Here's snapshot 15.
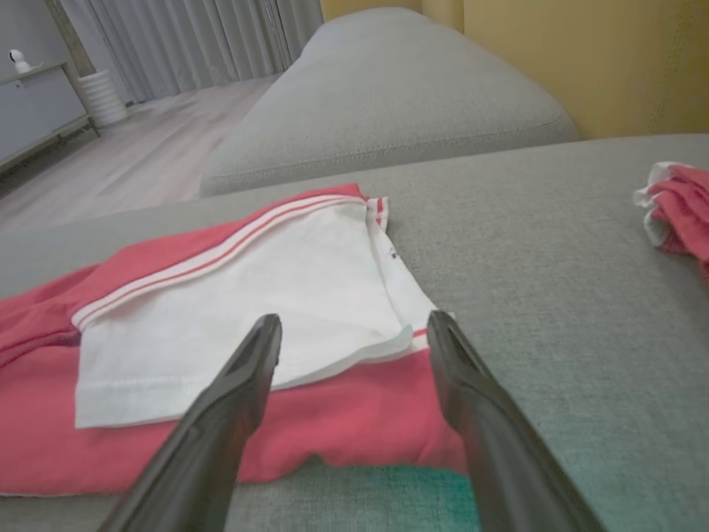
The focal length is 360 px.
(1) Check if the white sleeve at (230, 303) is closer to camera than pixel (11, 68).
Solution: yep
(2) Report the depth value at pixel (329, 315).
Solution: 6.5 in
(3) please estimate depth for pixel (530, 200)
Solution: 9.6 in
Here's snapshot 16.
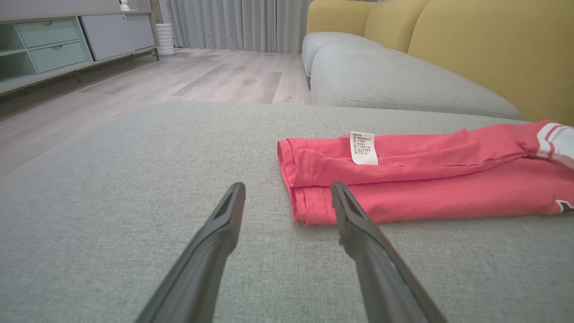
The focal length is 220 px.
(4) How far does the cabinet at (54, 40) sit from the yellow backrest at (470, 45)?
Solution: 92.2 in
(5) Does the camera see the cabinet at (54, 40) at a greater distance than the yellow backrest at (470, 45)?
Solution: yep
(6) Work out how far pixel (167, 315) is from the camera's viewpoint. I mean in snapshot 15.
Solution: 6.8 in
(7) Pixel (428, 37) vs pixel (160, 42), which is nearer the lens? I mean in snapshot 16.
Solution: pixel (428, 37)
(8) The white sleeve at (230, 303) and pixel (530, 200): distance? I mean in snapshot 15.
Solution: 7.8 in
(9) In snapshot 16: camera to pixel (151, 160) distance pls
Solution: 9.6 in
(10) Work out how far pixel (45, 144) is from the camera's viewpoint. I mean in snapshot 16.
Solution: 37.5 in
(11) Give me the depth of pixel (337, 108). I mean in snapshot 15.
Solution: 22.5 in
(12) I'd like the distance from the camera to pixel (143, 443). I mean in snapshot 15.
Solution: 5.2 in
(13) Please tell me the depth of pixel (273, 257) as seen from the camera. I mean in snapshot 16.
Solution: 6.1 in
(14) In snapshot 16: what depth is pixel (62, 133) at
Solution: 40.8 in
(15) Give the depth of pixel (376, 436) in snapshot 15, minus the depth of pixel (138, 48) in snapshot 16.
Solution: -77.5 in
